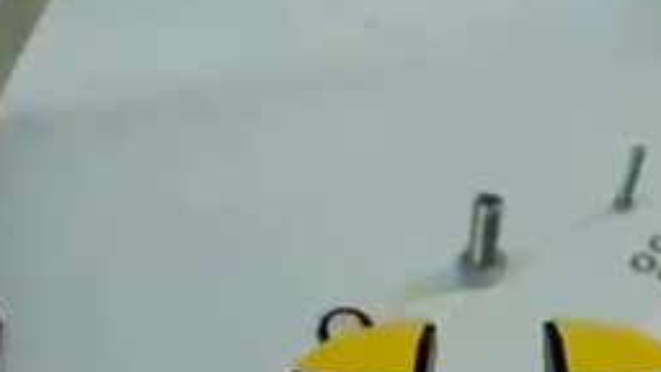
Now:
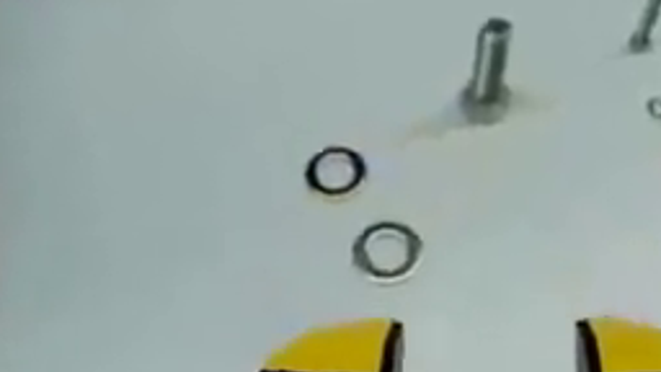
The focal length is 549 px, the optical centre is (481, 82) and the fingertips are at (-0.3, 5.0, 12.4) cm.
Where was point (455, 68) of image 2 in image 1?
[452, 235]
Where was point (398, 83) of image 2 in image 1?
[395, 242]
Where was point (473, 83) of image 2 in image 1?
[470, 250]
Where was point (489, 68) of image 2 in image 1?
[483, 236]
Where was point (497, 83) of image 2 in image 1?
[491, 249]
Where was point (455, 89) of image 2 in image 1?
[453, 253]
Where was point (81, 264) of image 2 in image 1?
out of view
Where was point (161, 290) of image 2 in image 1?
out of view
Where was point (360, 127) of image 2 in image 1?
[363, 287]
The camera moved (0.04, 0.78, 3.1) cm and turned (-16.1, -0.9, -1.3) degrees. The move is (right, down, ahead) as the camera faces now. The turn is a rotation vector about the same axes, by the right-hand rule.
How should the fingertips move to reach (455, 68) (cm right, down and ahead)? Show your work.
Match in image 1: (452, 235)
Lens distortion: small
With the camera's turn undone = (452, 235) rotated by (16.1, 0.9, 1.3) degrees = (460, 76)
Disparity in y = 76 - 68 = 8 px, too small to triangulate
Estimated depth ≈ 37.4 cm
Right of the camera = (x - centre x) * depth / focal length = (455 - 481) * 37.4 / 549 = -1.8 cm
Down from the camera = (y - centre y) * depth / focal length = (68 - 82) * 37.4 / 549 = -1.0 cm
Offset = (right, down, depth) - fingertips = (-1.8, -1.0, 37.4) - (-0.3, 5.0, 12.4) = (-1.5, -6.0, 25.0) cm
Would closing now pinch that exact spot? no
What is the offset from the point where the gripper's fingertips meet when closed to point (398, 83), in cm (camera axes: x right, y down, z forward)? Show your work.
Match in image 1: (395, 242)
Lens distortion: too large to triangulate
Estimated depth ≈ 35.9 cm
Right of the camera = (x - centre x) * depth / focal length = (398 - 481) * 35.9 / 549 = -5.4 cm
Down from the camera = (y - centre y) * depth / focal length = (83 - 82) * 35.9 / 549 = 0.1 cm
Offset = (right, down, depth) - fingertips = (-5.4, 0.1, 35.9) - (-0.3, 5.0, 12.4) = (-5.1, -4.9, 23.5) cm
Would closing now pinch that exact spot? no
